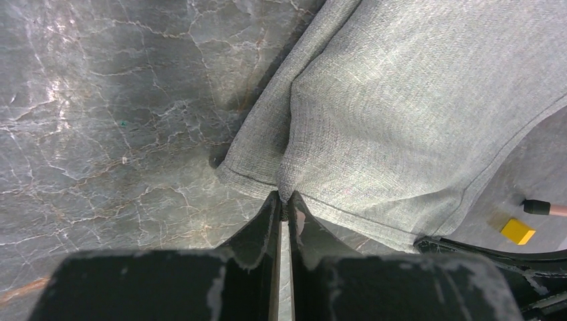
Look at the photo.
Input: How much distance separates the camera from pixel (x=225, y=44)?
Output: 13.1 centimeters
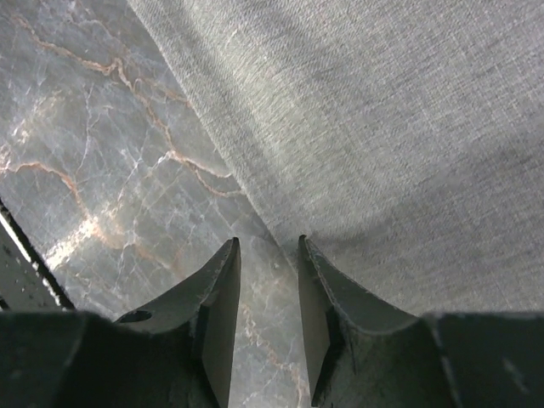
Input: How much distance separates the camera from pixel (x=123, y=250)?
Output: 18.9 centimeters
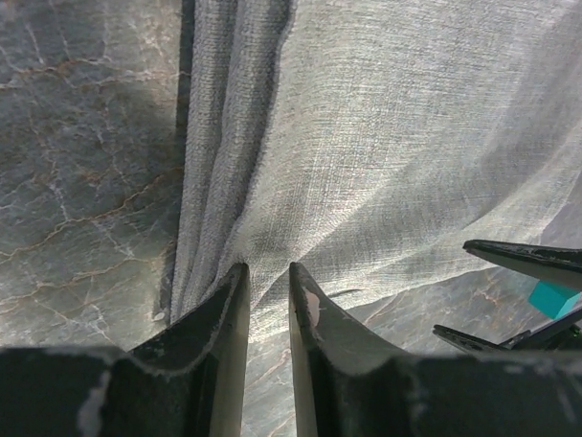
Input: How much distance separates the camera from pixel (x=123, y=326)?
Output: 14.1 centimeters
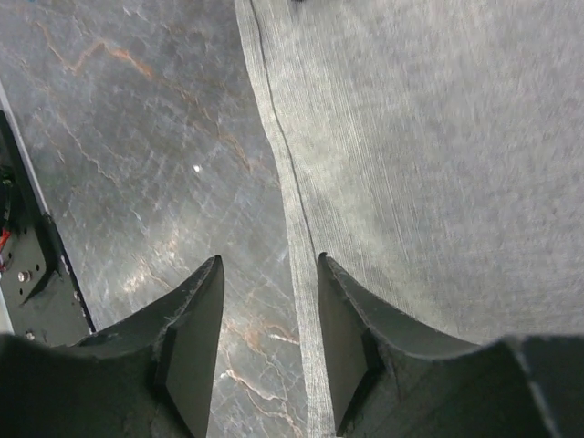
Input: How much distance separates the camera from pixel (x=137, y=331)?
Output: 7.8 centimeters
